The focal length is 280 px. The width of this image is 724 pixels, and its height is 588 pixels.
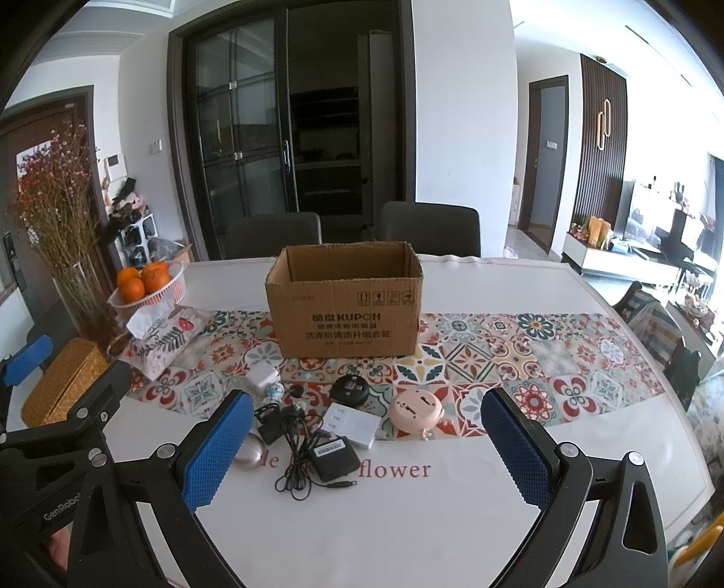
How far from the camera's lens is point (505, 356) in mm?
464

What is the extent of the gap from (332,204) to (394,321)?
10.688ft

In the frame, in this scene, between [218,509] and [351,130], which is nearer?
[218,509]

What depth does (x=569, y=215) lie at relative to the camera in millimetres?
2164

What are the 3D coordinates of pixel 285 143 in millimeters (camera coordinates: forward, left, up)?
(1412, 488, 1016)

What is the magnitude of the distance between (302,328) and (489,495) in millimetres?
362

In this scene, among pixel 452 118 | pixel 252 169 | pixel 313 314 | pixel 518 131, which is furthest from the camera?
pixel 518 131

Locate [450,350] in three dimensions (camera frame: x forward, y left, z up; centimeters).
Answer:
(48.4, -15.2, -7.1)

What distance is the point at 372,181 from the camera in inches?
65.80

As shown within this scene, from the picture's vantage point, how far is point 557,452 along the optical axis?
0.06 metres

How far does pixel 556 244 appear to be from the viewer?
246.0 centimetres

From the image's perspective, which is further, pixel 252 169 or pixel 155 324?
pixel 252 169

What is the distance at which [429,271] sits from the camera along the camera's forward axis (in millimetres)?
736

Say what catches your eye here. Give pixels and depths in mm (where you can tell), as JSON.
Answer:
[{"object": "dark sliding glass door", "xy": [254, 131]}, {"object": "white tabletop", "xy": [407, 519], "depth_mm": 254}]

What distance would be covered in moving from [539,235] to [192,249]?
3.90 metres

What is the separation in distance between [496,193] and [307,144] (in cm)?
243.5

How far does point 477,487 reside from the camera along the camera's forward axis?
0.28 meters

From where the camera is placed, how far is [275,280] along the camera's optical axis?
0.44m
